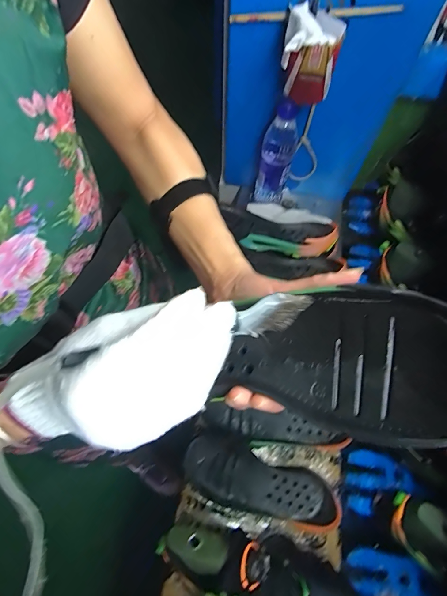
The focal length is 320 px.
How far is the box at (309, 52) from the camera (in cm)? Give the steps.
Edges: (308, 0), (292, 101)
Real size ≈ 14.7 cm
Size in the image = √((308 − 292)² + (101 − 0)²) = 102 px
Depth = focal length × real size / size in the image = 320 × 14.7 / 102 = 46.1 cm
